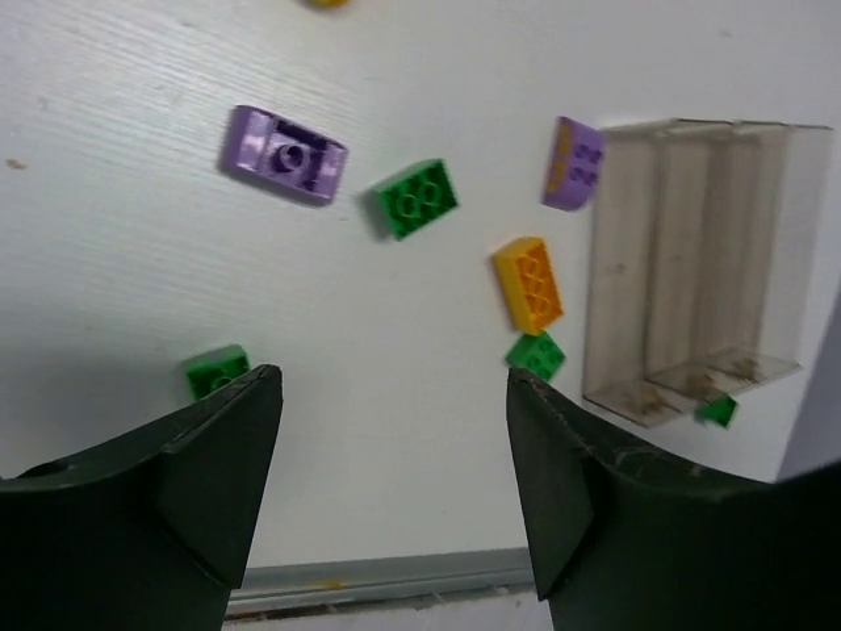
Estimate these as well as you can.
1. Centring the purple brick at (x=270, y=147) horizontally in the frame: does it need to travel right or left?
right
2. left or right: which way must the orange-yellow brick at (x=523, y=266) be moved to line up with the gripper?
left
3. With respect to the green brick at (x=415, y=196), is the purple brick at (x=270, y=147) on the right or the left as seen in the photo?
left
